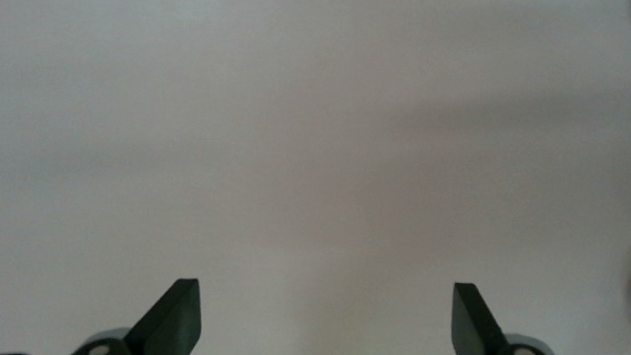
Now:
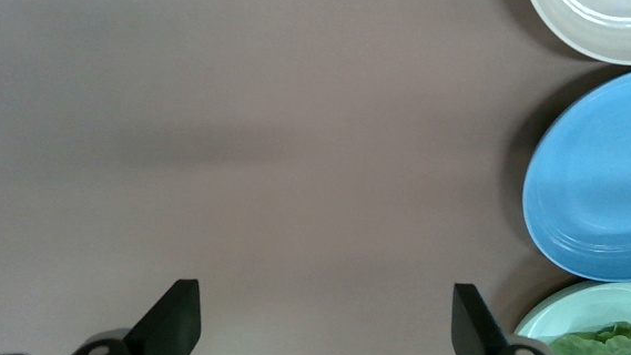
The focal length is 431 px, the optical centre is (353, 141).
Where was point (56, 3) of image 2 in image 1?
[341, 47]
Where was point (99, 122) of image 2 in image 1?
[355, 129]
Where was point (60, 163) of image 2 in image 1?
[321, 160]
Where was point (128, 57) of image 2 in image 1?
[384, 81]
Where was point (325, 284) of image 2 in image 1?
[504, 248]
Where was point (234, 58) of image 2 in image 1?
[458, 79]
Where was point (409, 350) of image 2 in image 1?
[564, 302]
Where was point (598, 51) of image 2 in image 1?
out of view
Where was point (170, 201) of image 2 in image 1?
[397, 186]
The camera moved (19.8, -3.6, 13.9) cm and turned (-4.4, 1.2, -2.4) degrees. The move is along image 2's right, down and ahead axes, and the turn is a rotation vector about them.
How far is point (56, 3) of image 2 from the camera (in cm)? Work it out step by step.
Match in image 1: (341, 47)
Lens distortion: small
With the camera's turn undone = (341, 47) rotated by (4.4, -1.2, 2.4) degrees = (336, 11)
Parallax in x = 336 − 56 = 280 px
Pixels from centre = 336 − 353 = -17 px
Depth = (focal length × move right − pixels from centre × move ahead) / parallax = (431 × 19.8 − (-17) × 13.9) / 280 = (8533.8 − (-236.3)) / 280 = 8770.1 / 280 = 31.3 cm
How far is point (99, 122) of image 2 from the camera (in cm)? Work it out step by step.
Match in image 1: (355, 129)
Lens distortion: small
With the camera's turn undone = (355, 129) rotated by (4.4, -1.2, 2.4) degrees = (347, 96)
Parallax in x = 347 − 99 = 248 px
Pixels from centre = 347 − 353 = -6 px
Depth = (focal length × move right − pixels from centre × move ahead) / parallax = (431 × 19.8 − (-6) × 13.9) / 248 = (8533.8 − (-83.4)) / 248 = 8617.2 / 248 = 34.7 cm
